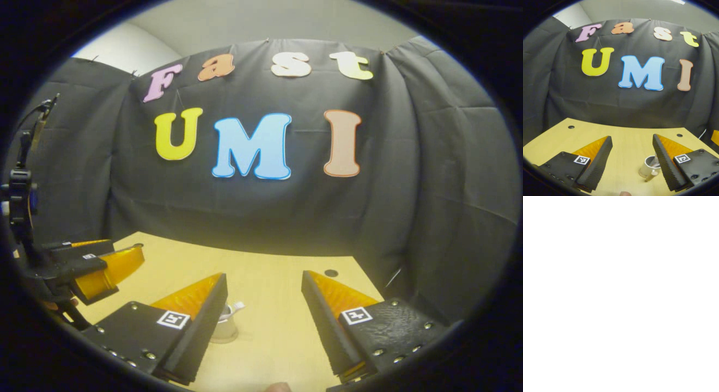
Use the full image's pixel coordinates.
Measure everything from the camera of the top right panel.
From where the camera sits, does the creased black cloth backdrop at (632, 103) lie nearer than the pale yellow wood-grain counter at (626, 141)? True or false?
false
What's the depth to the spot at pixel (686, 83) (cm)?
58 centimetres
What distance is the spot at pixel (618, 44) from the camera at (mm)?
617 millimetres
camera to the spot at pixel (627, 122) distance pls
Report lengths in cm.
72 centimetres
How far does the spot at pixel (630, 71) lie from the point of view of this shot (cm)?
66 centimetres
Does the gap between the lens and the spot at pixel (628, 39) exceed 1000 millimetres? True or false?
false
